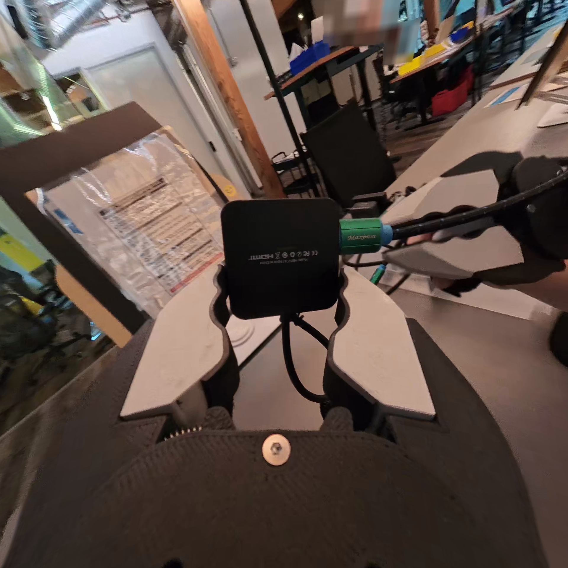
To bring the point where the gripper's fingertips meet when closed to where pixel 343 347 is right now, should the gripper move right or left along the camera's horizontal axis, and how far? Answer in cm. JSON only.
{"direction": "right", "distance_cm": 2.0}

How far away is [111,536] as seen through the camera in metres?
0.04

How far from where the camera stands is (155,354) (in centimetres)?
7.6

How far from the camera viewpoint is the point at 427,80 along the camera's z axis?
355.6 centimetres

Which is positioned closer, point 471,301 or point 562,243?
point 562,243

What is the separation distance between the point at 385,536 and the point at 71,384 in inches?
124.55

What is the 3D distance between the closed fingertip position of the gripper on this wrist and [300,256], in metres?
0.02

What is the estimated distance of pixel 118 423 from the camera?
2.30 inches

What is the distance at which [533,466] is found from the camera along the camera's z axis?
0.24 m

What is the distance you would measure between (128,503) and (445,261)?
171 mm

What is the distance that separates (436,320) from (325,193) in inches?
112.28

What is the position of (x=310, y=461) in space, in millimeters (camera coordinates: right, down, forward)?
(5, 36, 48)

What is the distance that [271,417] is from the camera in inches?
15.59

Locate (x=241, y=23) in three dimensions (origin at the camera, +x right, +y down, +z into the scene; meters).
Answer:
(-0.744, -4.568, 4.179)

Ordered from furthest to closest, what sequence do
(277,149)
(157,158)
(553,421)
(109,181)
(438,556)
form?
(277,149) → (157,158) → (109,181) → (553,421) → (438,556)

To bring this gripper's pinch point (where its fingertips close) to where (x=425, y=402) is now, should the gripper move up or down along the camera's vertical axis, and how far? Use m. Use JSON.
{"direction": "down", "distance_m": 0.040}

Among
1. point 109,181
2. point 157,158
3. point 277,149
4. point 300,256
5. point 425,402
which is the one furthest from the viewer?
point 277,149

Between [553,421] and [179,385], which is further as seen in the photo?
[553,421]

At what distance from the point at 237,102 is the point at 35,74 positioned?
2006 millimetres

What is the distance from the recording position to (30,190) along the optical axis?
377mm

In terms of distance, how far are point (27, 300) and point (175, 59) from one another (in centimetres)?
402.6

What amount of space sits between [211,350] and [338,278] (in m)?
0.08

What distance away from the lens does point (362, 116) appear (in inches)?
43.98

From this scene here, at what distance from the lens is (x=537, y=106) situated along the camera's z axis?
93.5 cm

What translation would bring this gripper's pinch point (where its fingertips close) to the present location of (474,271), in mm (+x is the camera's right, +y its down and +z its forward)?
(119, 1, 4)

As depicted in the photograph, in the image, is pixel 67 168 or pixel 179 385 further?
pixel 67 168

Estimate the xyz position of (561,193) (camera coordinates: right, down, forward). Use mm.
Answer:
(191, -63, 164)
